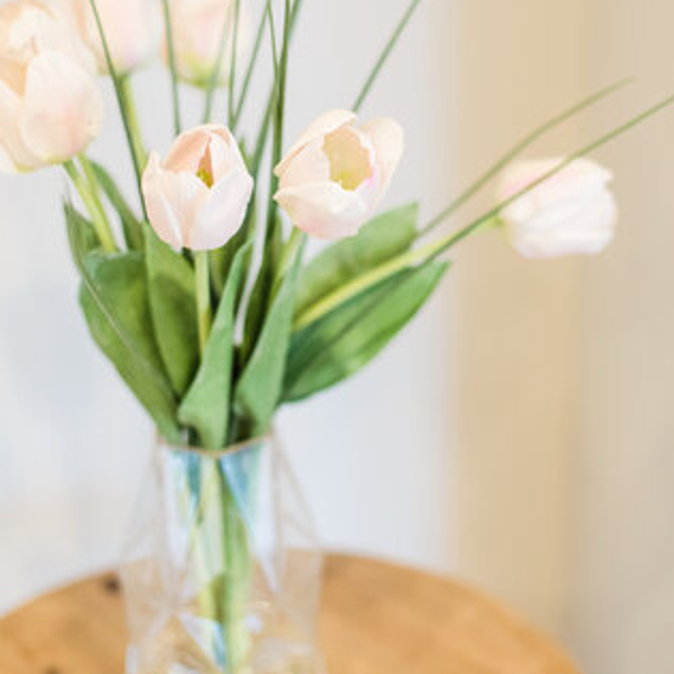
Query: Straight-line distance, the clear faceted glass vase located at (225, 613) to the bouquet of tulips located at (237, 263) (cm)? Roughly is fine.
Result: roughly 18 cm
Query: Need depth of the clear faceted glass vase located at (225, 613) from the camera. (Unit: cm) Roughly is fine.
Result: roughly 89 cm
